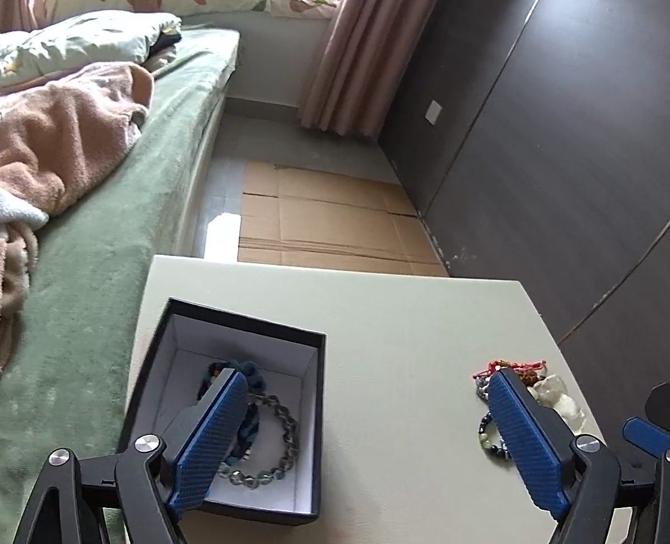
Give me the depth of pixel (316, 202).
Roughly 1.21 m from the viewpoint.

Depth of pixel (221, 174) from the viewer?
1.18 m.

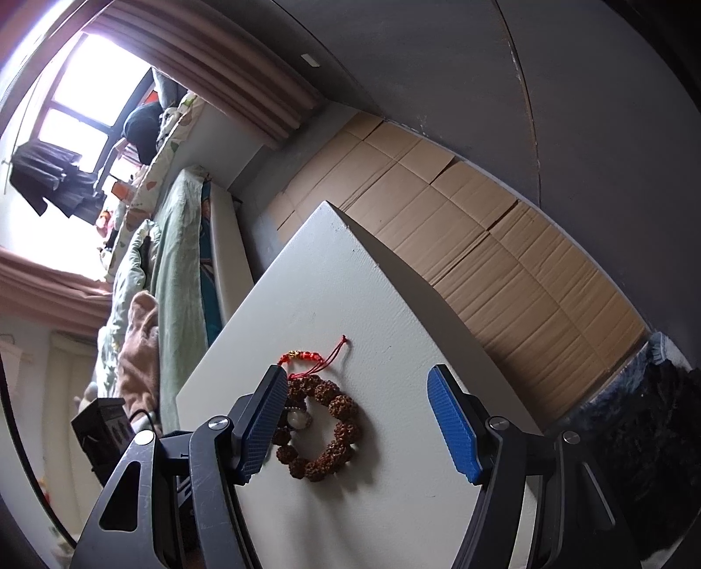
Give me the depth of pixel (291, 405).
Roughly 0.21 m from the viewpoint.

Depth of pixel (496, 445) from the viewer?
0.07 m.

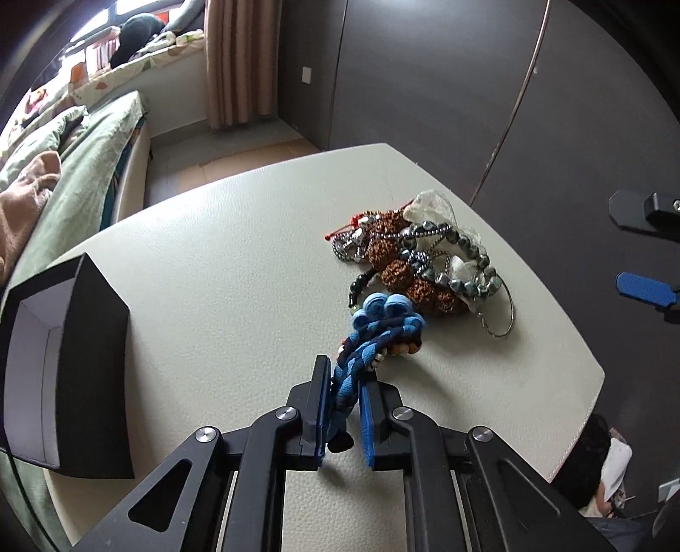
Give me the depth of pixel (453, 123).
Roughly 0.50 m from the viewpoint.

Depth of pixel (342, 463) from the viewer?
0.11 m.

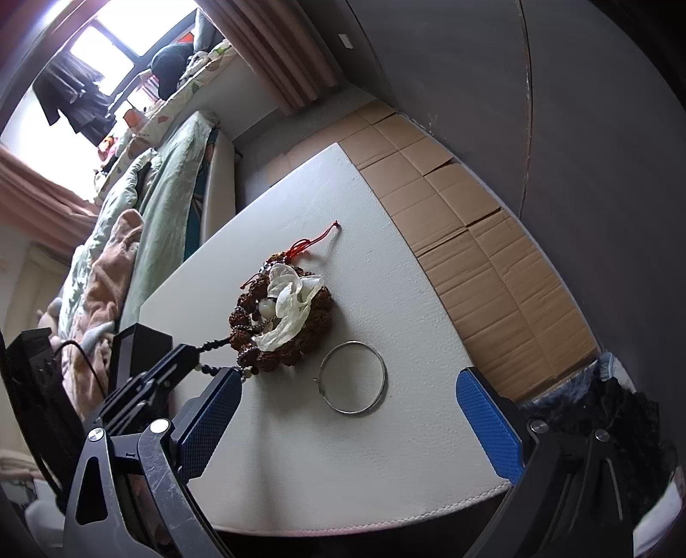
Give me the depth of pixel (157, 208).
Roughly 0.58 m from the viewpoint.

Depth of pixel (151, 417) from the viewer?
0.11 m.

